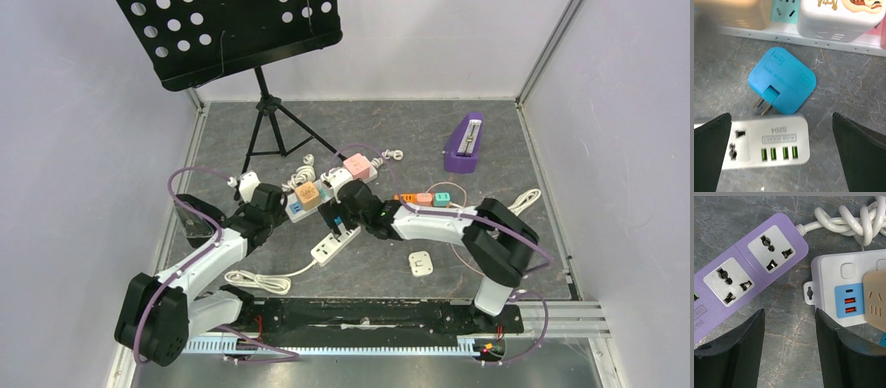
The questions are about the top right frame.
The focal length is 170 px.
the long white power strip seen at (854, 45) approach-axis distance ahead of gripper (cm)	6.6
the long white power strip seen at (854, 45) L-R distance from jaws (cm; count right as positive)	+7.2
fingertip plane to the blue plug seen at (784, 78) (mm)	51
